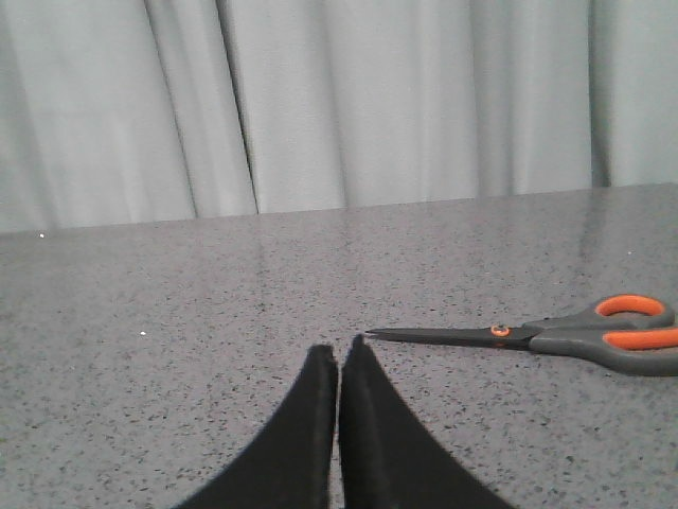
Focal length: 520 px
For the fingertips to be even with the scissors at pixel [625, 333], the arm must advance 6.3 inches.
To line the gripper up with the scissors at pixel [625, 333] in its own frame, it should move 6.5 inches to the right and 3.4 inches down.
